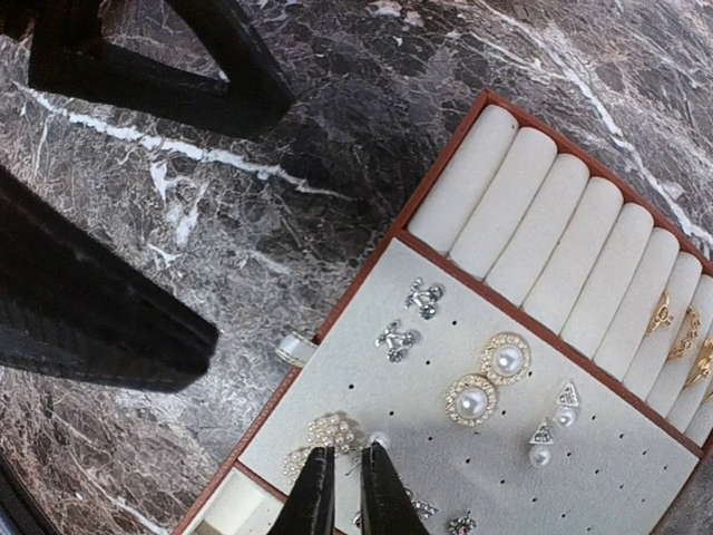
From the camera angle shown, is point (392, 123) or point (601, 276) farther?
point (392, 123)

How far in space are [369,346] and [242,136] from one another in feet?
0.220

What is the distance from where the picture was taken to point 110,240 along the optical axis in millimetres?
154

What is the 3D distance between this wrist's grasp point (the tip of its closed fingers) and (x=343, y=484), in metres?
0.019

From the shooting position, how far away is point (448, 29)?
5.73 inches

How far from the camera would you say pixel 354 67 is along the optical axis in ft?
0.486

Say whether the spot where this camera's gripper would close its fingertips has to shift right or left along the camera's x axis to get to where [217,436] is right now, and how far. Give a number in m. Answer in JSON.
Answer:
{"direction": "left", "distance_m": 0.051}

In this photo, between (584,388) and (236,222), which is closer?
(584,388)

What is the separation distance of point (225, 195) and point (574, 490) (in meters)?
0.169

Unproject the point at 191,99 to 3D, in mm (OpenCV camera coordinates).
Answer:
(-36, -39, 77)

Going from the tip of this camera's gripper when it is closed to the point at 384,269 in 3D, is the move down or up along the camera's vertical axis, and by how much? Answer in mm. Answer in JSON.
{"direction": "up", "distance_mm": 52}

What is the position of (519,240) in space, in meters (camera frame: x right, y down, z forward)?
(0.054, -0.009, 0.110)

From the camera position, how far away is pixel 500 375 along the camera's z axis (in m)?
0.101

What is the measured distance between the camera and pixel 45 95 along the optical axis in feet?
0.581

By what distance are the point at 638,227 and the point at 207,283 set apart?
0.162m

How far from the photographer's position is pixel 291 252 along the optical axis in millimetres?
141

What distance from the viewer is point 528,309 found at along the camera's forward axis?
0.351 feet

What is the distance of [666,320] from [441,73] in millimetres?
130

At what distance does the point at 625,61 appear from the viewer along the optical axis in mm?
133

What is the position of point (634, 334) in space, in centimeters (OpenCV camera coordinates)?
(9.6, 2.2, 10.1)

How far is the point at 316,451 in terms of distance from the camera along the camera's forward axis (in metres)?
0.088

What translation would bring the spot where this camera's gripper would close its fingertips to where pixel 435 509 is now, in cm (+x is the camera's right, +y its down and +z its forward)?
(2.7, 2.3, 0.7)

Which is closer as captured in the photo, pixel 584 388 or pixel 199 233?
pixel 584 388

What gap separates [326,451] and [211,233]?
0.097 meters

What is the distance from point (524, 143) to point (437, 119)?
4.0cm
